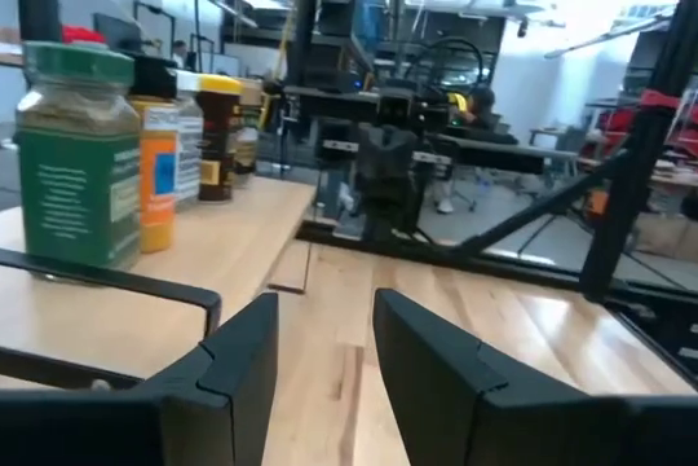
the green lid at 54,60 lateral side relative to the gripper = left
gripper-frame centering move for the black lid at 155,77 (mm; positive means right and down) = -84, -60
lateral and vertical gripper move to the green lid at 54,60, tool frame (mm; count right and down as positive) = -108, -66
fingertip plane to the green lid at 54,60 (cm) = 8.8
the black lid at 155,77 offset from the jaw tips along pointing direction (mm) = 141
